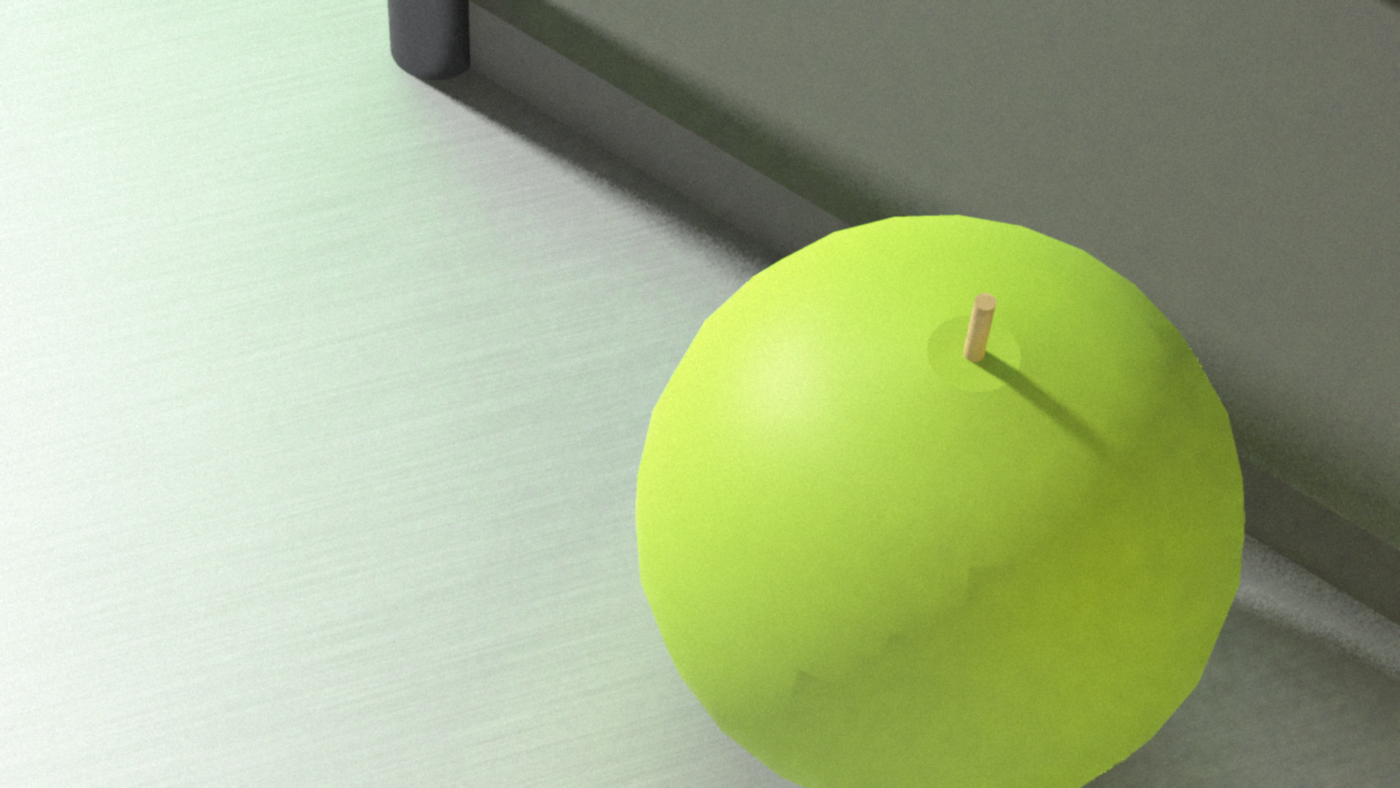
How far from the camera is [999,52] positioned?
0.43m

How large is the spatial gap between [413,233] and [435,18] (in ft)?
0.11

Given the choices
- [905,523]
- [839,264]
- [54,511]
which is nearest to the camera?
[905,523]

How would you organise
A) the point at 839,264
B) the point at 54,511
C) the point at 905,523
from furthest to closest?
the point at 54,511 > the point at 839,264 > the point at 905,523

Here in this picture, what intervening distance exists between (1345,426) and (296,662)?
0.15m

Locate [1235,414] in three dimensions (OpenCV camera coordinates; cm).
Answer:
(7.6, 0.3, 38.9)

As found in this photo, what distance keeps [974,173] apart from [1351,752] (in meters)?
0.10

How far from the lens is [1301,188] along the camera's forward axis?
414 mm

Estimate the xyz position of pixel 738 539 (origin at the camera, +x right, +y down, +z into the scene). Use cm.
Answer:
(0.5, 1.7, 32.4)

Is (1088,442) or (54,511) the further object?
(54,511)

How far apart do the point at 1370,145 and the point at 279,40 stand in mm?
173

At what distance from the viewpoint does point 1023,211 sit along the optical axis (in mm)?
408

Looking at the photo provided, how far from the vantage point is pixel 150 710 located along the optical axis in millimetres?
371

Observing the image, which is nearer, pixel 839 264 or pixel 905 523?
pixel 905 523

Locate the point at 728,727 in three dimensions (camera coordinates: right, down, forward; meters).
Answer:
(0.004, 0.042, 0.344)

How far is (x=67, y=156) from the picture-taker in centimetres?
42.5

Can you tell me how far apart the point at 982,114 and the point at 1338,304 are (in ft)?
0.20

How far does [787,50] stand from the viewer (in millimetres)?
424

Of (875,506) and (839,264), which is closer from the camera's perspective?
(875,506)

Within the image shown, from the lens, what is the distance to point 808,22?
42.8 cm

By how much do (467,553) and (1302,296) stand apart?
127 mm

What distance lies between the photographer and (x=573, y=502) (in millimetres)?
394

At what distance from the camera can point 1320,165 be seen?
41.6 cm
